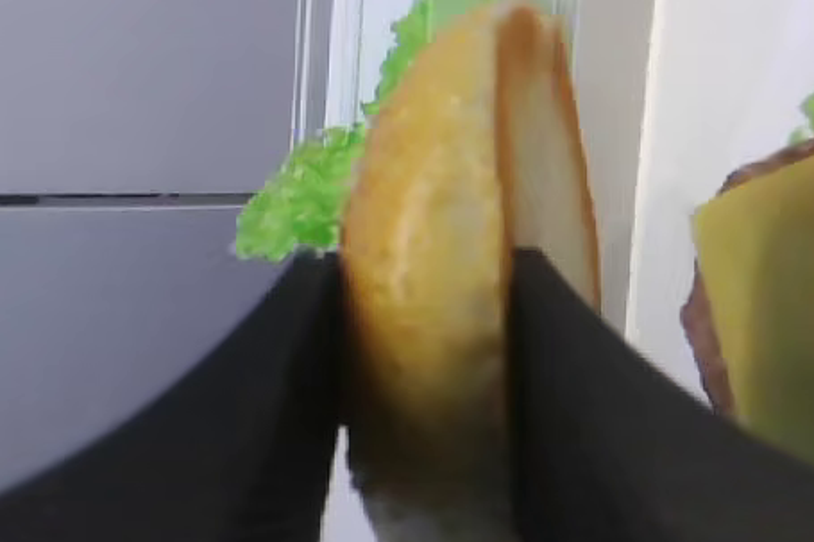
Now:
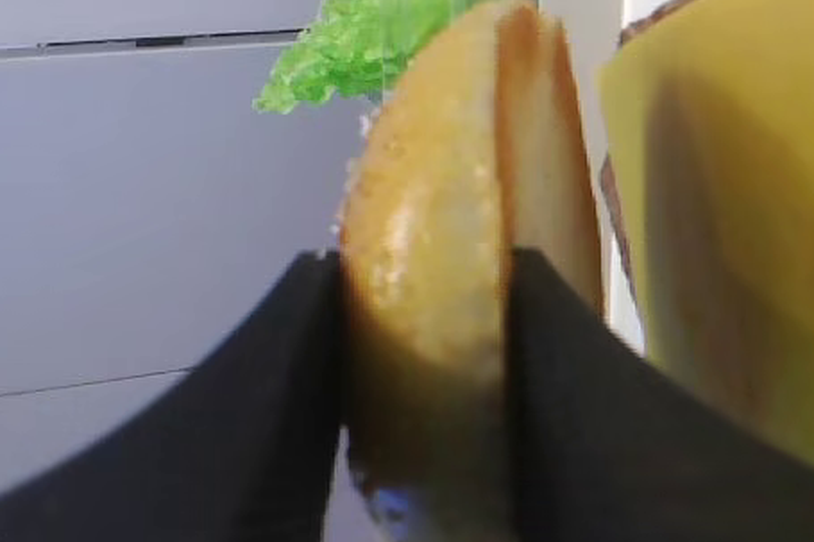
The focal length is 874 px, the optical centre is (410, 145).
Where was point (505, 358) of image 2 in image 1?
on the gripper
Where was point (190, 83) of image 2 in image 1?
[43, 245]
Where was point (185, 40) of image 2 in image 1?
[43, 199]
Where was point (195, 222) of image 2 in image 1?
[25, 404]
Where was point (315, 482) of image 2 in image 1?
on the gripper
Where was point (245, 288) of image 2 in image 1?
hidden
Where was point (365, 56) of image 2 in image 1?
hidden
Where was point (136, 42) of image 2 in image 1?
out of view
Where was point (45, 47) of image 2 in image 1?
out of view
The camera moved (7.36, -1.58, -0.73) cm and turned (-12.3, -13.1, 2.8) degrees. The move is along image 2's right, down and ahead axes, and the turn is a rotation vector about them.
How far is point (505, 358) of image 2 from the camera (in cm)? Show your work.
In image 1: it moves with the camera, so can't triangulate
Depth: about 10.1 cm
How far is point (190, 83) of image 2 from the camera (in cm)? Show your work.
In image 1: (43, 245)
Lens distortion: small
Corrected for the turn = (43, 245) rotated by (12.3, 13.1, -2.8) degrees = (263, 67)
Shift in x = 263 - 190 = 73 px
Pixels from centre = 263 - 410 = -147 px
Depth = (focal length * move right - pixels from centre * move ahead) / shift = (874 * 7.36 - (-147) * (-0.73)) / 73 = (6432.64 - 107.31) / 73 = 6325.33 / 73 = 86.6 cm
